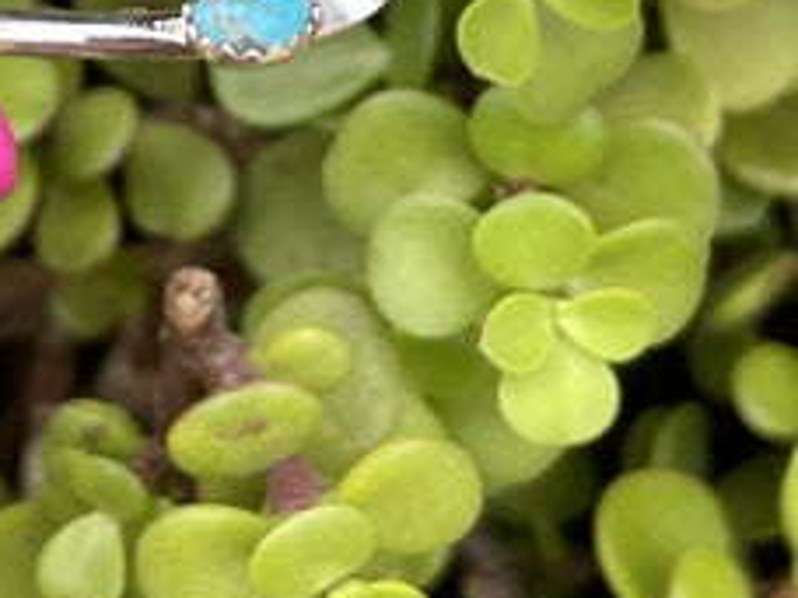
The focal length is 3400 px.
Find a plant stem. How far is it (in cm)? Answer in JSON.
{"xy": [225, 368], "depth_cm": 24.0}
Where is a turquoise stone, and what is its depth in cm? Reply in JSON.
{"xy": [250, 15], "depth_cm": 24.2}
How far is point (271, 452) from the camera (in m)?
0.235
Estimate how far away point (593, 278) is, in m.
0.243
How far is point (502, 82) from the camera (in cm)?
24.1
